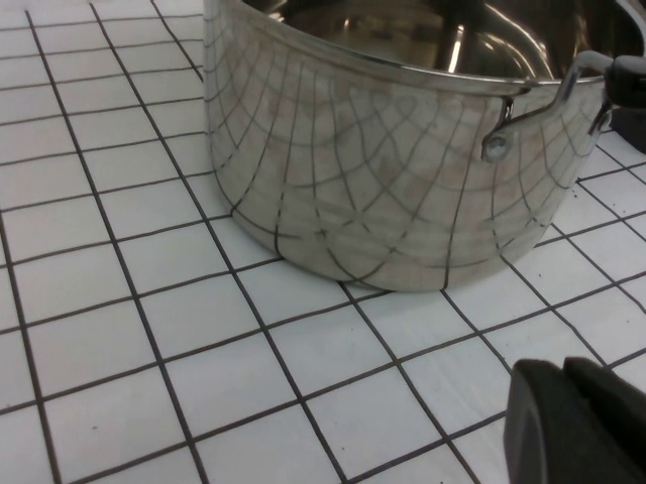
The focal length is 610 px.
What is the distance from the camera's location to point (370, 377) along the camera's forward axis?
0.269m

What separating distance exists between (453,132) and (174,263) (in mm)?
148

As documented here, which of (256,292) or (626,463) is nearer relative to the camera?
(626,463)

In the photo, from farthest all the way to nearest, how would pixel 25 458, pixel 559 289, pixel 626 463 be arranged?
pixel 559 289, pixel 25 458, pixel 626 463

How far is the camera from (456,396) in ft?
0.881

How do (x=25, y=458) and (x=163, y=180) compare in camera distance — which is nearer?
(x=25, y=458)

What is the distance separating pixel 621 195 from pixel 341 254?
22.0cm

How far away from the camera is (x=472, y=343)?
291mm

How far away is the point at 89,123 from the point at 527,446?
0.335m

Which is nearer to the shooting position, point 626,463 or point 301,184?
point 626,463

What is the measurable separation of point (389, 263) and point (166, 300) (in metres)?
0.105

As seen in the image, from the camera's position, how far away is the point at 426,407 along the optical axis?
26.2 centimetres

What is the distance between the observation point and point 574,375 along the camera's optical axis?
10.2cm

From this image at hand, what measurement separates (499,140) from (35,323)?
206 mm

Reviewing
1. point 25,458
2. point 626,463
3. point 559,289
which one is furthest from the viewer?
point 559,289

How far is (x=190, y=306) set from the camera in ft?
0.923

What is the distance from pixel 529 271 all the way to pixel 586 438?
26.3 cm

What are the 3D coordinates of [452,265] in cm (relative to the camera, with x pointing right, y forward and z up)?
(6.4, 29.3, -0.7)

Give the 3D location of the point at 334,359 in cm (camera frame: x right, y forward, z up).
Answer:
(0.7, 27.2, -4.9)

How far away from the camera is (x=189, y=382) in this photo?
9.97 inches

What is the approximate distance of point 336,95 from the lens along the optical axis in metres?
0.229

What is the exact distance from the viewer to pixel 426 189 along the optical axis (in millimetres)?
253

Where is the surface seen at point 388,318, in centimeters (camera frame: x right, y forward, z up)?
(3.3, 29.4, -3.3)
